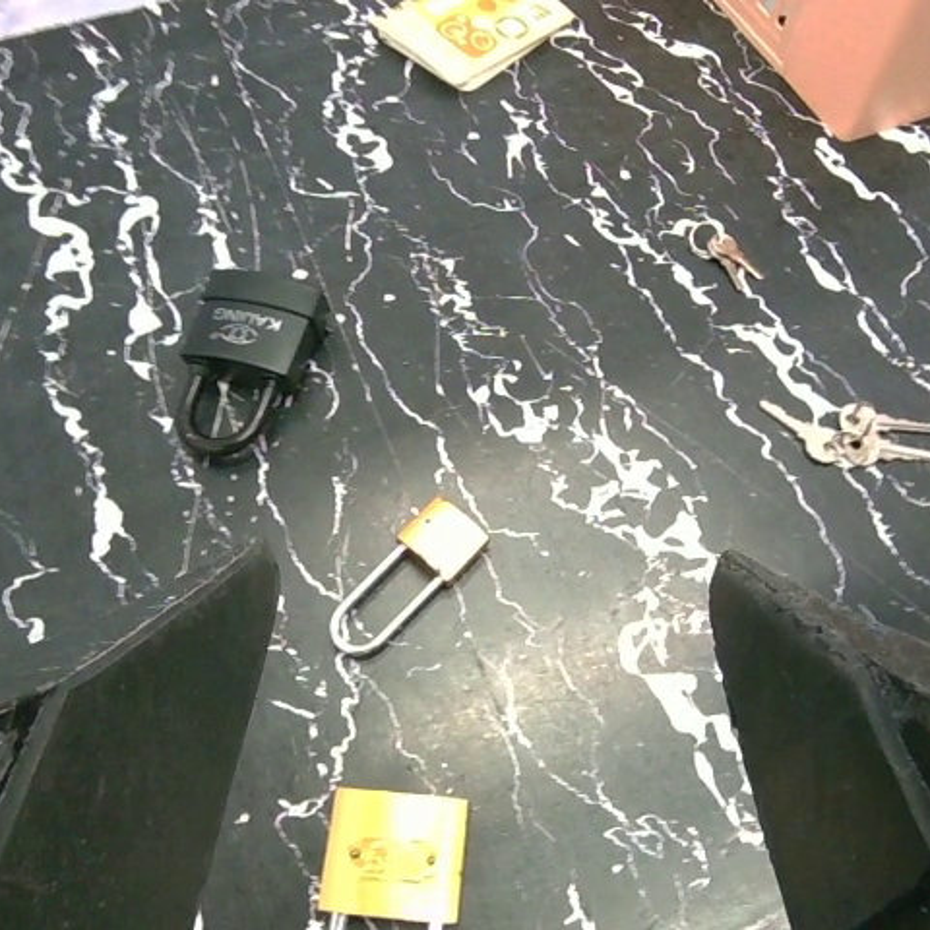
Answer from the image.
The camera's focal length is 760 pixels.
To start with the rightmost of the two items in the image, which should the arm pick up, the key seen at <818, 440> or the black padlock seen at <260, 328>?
the key
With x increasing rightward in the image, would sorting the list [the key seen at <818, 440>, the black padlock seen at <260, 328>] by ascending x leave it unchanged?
no
